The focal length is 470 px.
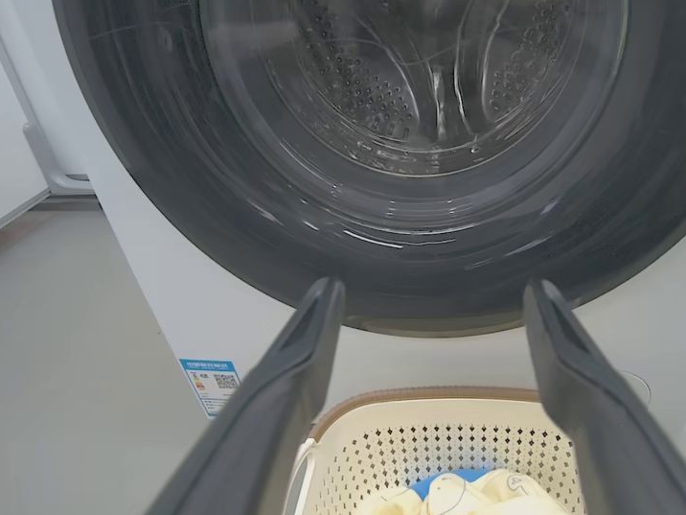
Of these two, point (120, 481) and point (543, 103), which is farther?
point (120, 481)

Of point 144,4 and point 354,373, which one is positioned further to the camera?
point 354,373

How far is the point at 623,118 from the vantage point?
296 millimetres

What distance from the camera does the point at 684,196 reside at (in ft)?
0.94

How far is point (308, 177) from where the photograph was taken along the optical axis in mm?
426

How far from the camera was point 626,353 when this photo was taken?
0.44 metres

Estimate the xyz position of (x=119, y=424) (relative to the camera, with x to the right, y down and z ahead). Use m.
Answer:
(-0.299, 0.225, 0.714)

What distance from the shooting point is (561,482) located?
0.47 meters

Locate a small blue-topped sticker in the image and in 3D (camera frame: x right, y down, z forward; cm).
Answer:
(210, 383), at (-15.4, 14.8, 60.7)

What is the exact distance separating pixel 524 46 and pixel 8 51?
125.2 cm

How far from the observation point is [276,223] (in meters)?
0.41

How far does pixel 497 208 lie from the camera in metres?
0.38

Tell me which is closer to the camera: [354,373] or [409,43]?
[409,43]

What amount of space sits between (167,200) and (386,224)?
7.07 inches

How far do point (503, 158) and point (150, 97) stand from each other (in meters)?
0.28

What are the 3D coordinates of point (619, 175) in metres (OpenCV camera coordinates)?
(0.197, -0.058, 0.307)

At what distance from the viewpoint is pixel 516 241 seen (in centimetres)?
36.2

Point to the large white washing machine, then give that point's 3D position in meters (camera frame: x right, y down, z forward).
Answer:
[683, 339], at (0.331, 0.084, 0.416)

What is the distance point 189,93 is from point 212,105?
0.02m
